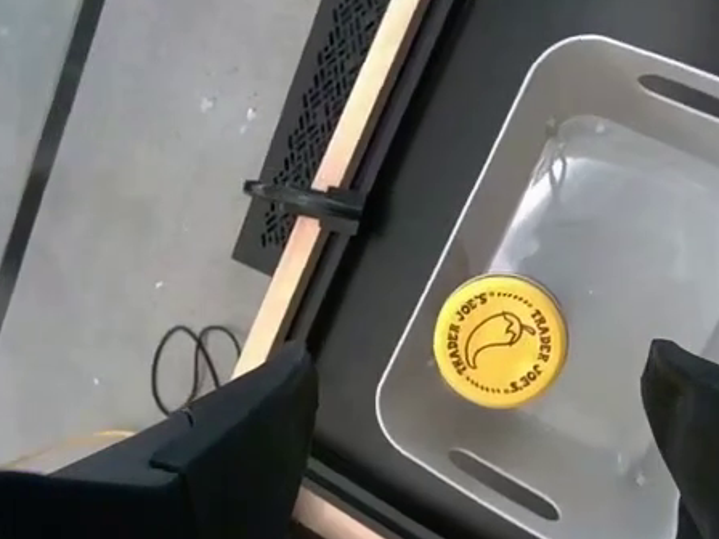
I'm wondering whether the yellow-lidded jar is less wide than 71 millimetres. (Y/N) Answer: Y
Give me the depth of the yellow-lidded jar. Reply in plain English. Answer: Close to 182 millimetres.
